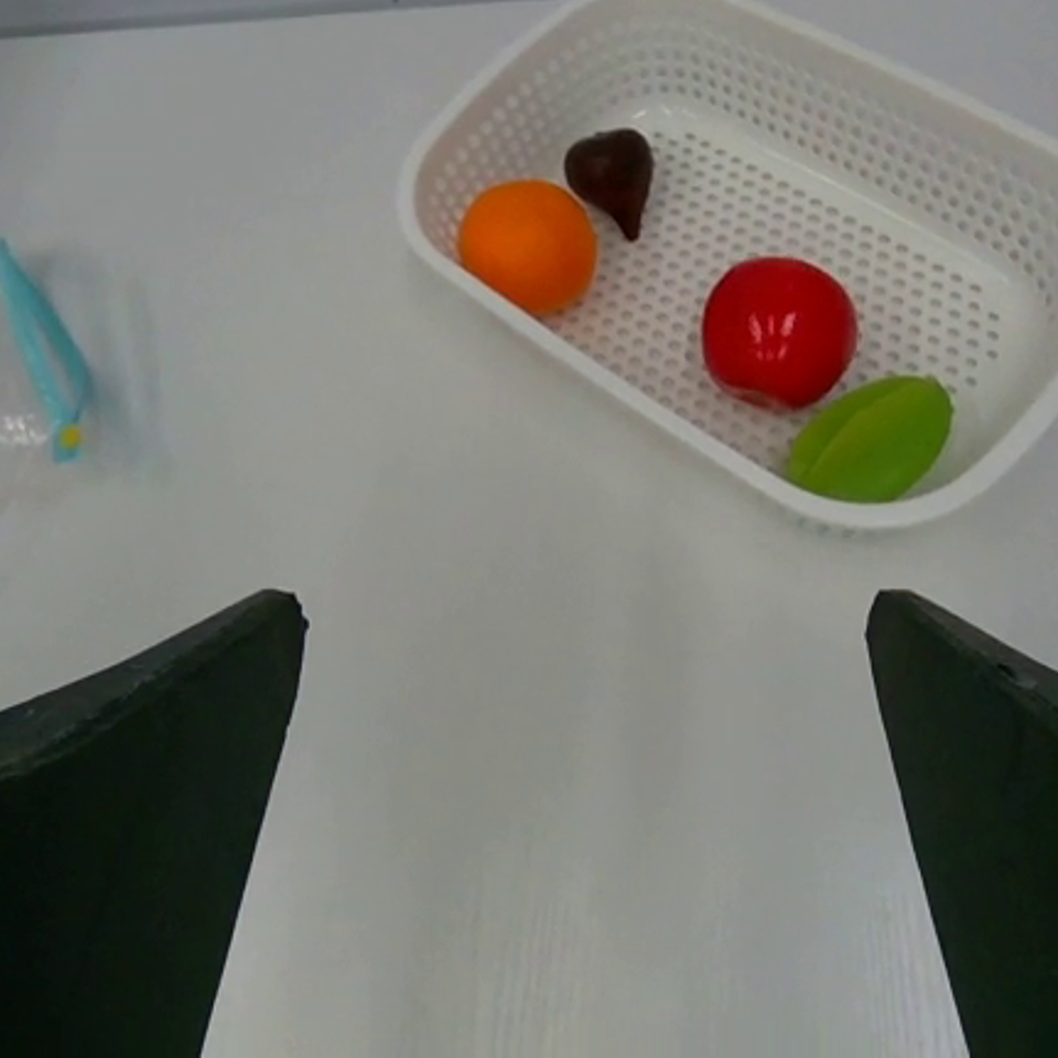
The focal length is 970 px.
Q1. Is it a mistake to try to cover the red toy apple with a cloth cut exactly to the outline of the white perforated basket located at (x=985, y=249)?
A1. no

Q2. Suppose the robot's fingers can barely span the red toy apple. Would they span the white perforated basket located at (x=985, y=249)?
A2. no

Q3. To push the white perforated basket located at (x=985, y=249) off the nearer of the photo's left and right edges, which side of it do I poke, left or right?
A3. left

